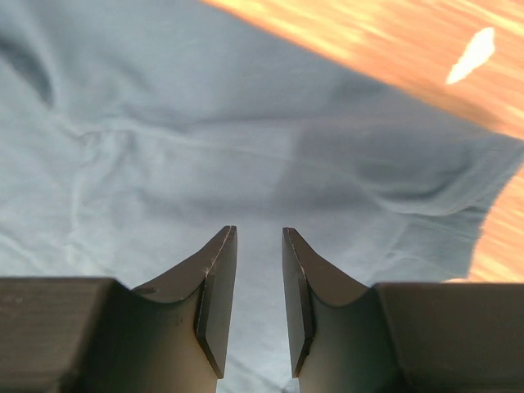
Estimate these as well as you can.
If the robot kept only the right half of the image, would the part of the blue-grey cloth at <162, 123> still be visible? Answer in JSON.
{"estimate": "no"}
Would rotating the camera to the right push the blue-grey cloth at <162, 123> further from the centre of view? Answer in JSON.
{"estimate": "yes"}
